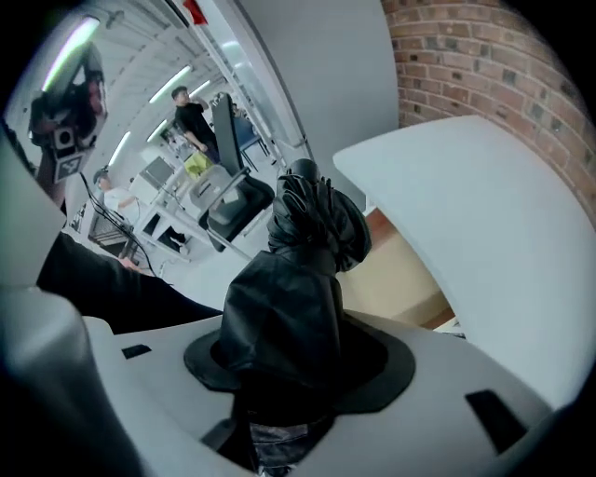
**Compute the norm of the vector from the point at [350, 289] to the point at [339, 180].
(A) 1052 mm
(B) 512 mm**
(B) 512 mm

**Compute the norm of the vector from the point at [287, 233] to the point at [226, 238].
(A) 346 mm
(B) 754 mm
(C) 1642 mm
(D) 159 mm**
(B) 754 mm

**Compute the norm of the vector from the point at [373, 206] to the point at [333, 170].
(A) 785 mm
(B) 361 mm
(C) 166 mm
(D) 1709 mm**
(B) 361 mm

**Who's closer to the camera, the point at [350, 289] or the point at [339, 180]?
(A) the point at [350, 289]
(B) the point at [339, 180]**
(A) the point at [350, 289]

**Which lies at a shorter distance from the camera: the point at [412, 192] or the point at [333, 170]?
(A) the point at [412, 192]
(B) the point at [333, 170]**
(A) the point at [412, 192]

**farther from camera: the point at [287, 233] than the point at [226, 238]?
(A) Yes
(B) No**
(B) No

